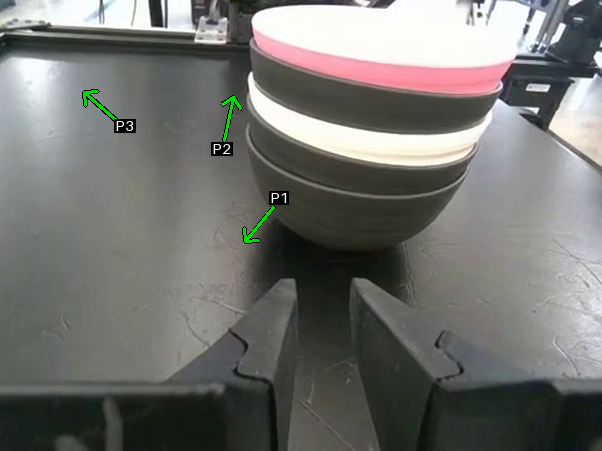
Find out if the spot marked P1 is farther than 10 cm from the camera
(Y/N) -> Y
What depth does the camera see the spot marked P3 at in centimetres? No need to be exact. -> 49
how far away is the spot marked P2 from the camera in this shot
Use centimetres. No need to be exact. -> 52
